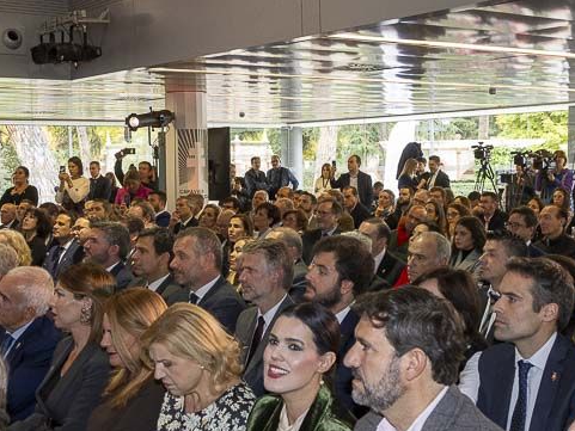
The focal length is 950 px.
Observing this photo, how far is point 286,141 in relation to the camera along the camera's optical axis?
2456 cm

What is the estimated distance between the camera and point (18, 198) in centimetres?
1127

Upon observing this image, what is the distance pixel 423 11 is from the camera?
26.5ft

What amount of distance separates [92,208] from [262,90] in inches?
247

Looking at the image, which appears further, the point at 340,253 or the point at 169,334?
the point at 340,253

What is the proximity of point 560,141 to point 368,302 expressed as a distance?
18.1 metres

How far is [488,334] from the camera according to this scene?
4810 millimetres

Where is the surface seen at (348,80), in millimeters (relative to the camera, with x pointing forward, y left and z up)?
(13426, -847, 1888)

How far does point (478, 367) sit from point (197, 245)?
2052 mm

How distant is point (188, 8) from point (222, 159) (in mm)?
2686

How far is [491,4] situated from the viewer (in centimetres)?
765

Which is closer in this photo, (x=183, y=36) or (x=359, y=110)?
(x=183, y=36)

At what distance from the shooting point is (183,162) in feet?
42.2

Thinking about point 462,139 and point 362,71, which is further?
point 462,139

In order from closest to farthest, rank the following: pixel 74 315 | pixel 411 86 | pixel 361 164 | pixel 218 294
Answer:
pixel 74 315 < pixel 218 294 < pixel 411 86 < pixel 361 164

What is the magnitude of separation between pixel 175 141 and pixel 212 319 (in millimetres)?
10293

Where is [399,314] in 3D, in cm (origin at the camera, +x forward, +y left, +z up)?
(227, -27, -24)

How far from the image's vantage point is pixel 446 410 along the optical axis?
2210 millimetres

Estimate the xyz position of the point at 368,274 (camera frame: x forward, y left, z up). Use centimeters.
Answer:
(455, -39, -28)

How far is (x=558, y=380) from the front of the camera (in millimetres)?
3180

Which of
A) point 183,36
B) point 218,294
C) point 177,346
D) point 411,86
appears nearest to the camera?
point 177,346

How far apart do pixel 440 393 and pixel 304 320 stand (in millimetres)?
541

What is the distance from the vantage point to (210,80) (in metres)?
13.2
